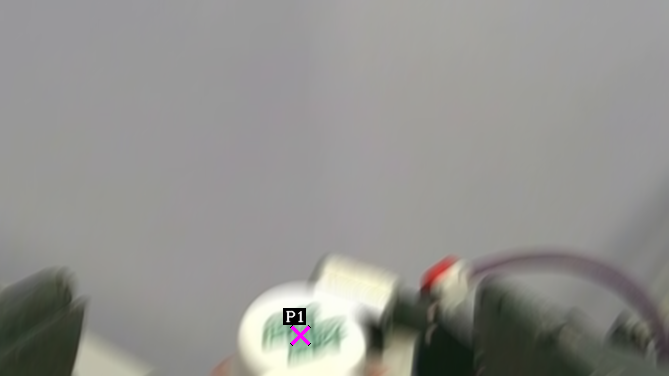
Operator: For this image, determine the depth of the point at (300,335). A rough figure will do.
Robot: Approximately 0.15m
